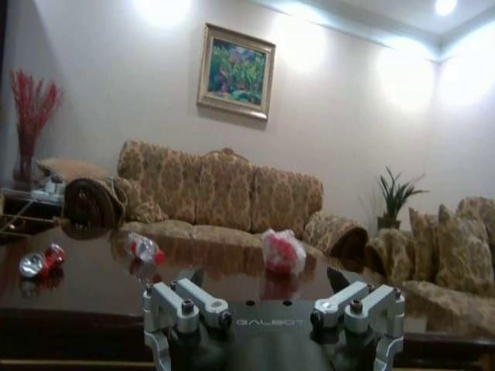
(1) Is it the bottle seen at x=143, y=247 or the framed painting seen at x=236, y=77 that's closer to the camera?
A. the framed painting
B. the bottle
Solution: B. the bottle
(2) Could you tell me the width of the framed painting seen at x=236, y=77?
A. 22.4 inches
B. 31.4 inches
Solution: B. 31.4 inches
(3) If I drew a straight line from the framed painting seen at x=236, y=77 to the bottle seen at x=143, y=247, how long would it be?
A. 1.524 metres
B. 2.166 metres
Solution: B. 2.166 metres
